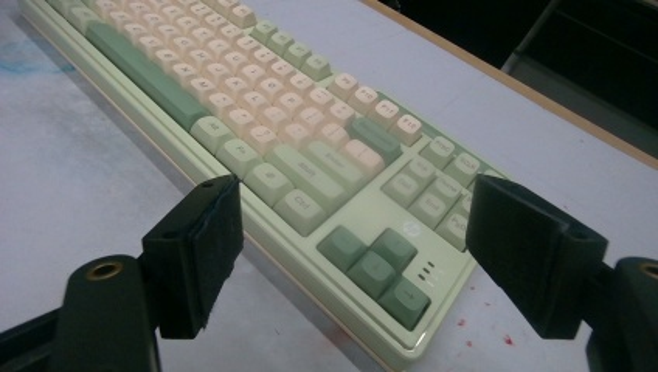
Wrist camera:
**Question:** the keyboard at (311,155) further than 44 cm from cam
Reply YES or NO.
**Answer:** NO

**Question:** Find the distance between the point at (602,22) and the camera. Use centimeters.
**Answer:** 123.6

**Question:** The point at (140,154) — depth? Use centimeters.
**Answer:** 20.2

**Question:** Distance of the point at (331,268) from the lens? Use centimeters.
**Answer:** 16.0

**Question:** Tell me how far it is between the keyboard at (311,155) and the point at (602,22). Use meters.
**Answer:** 1.571

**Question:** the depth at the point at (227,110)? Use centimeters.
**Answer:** 20.6

